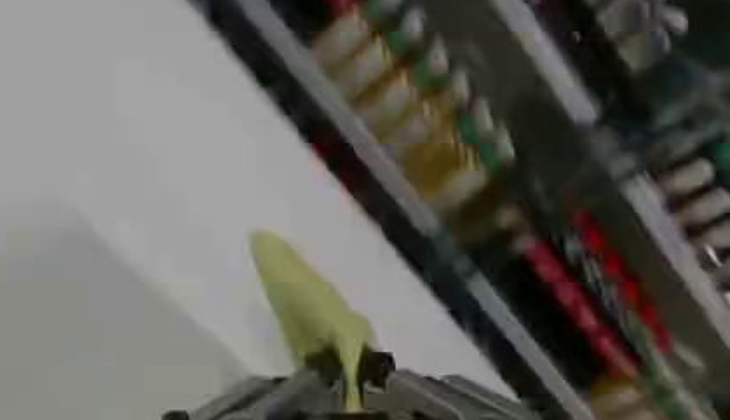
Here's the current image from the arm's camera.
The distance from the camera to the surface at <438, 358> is 58 cm.
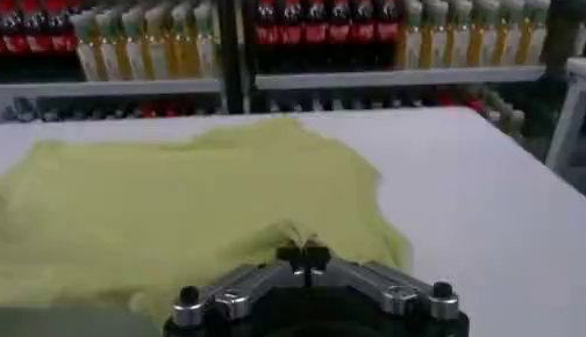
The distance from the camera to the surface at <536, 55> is 117 cm.
